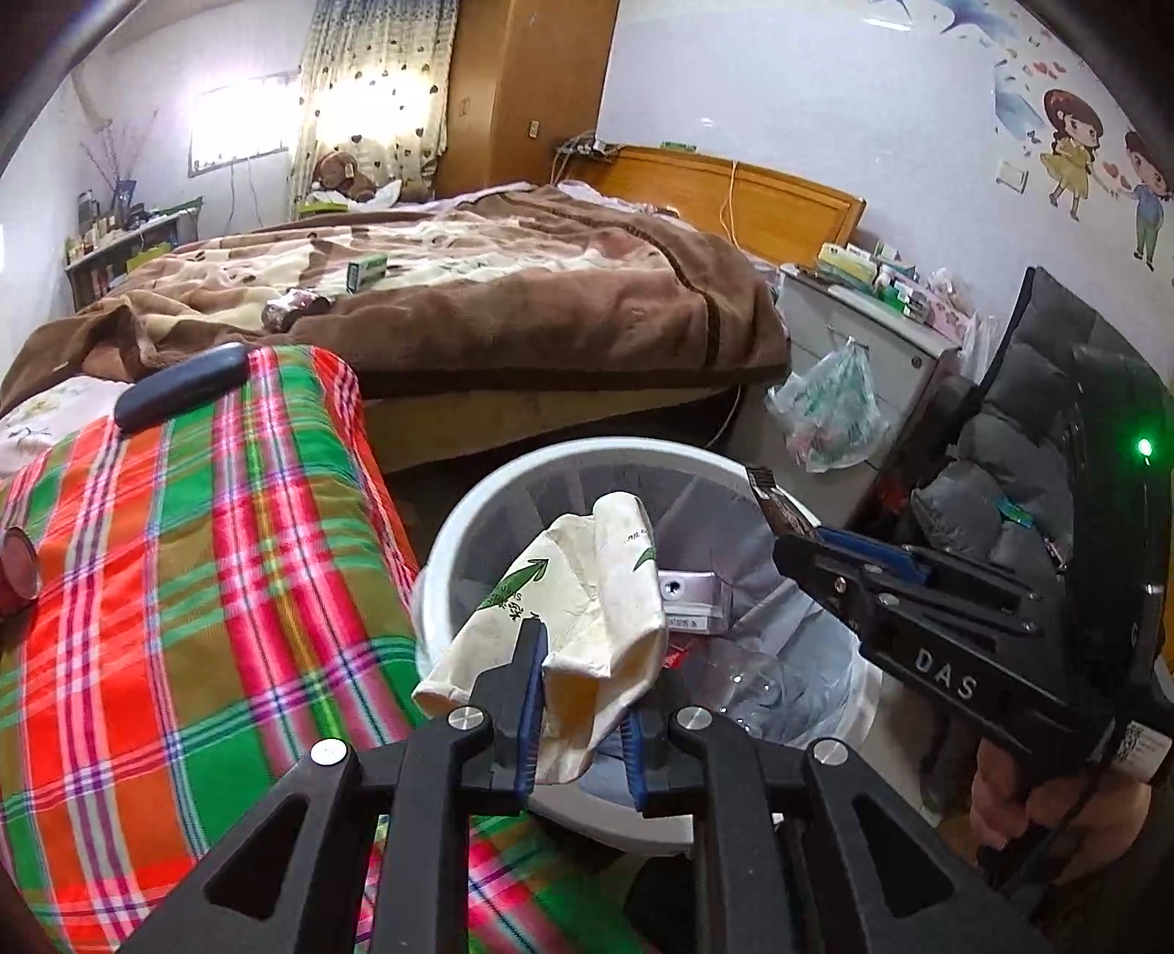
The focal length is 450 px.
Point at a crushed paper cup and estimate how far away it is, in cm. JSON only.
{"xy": [580, 610], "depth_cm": 11.3}
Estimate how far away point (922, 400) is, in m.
0.663
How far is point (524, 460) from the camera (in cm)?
26.3
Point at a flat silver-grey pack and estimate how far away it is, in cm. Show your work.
Position in the image: (687, 599)
Endpoints: (695, 572), (695, 634)
Size in the image = 634 − 572 = 62 px
Physical size ≈ 3.6 cm
Distance from the camera = focal length × physical size ÷ size in the image = 450 × 3.6 ÷ 62 = 26.1 cm
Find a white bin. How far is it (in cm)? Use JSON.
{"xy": [470, 529], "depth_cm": 22.4}
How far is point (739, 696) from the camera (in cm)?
21.1
